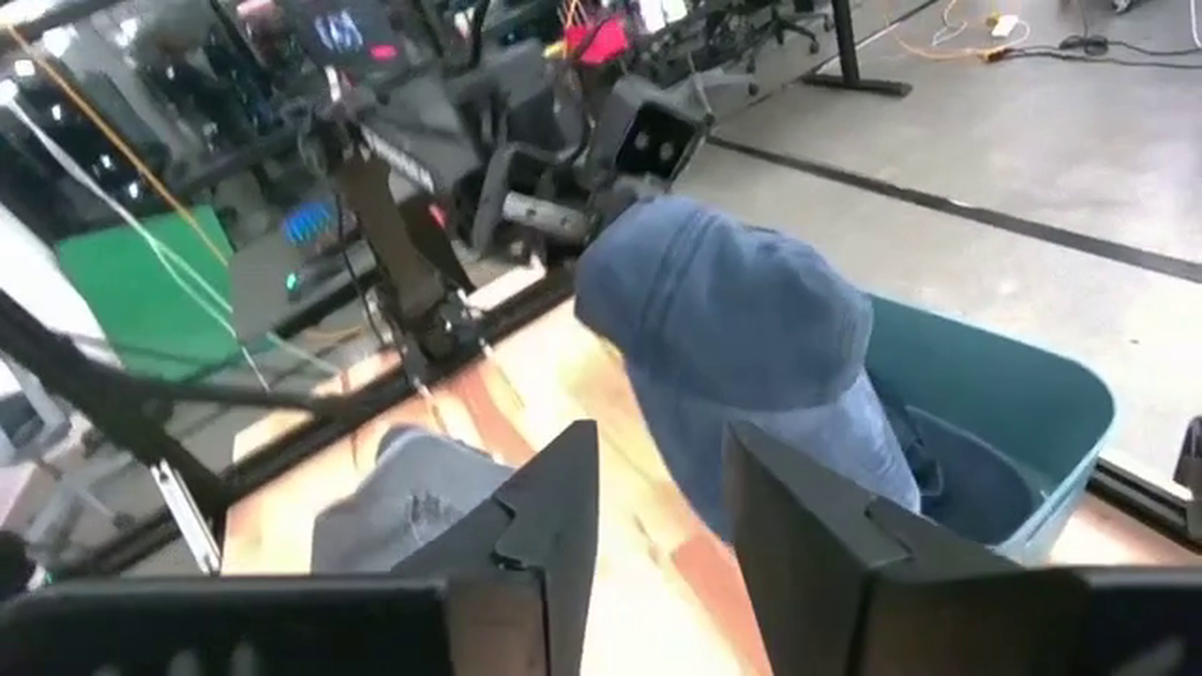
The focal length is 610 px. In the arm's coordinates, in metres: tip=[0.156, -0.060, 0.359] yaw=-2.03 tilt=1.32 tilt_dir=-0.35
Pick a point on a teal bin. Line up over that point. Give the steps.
Teal bin: at (1015, 402)
Going straight down, the gripper lands: below the picture
Error right in the picture ~ 0.179 m
Error up in the picture ~ 0.258 m
Picture right, in the arm's axes = (cos(yaw), sin(yaw)) = (cos(-2.03), sin(-2.03)) = (-0.443, -0.896)
Picture up, in the arm's axes = (-sin(yaw), cos(yaw)) = (0.896, -0.443)
Move = error right * picture right + error up * picture up = 0.179 * (-0.443, -0.896) + 0.258 * (0.896, -0.443) = (0.152, -0.275) m
Goal = tip + move = (0.156, -0.060) + (0.152, -0.275) = (0.308, -0.335) m
Distance to move = sqrt(0.152**2 + (-0.275)**2) = 0.314 m
Lined up before the move (within 0.02 m)? 0.314 >= 0.02, so no
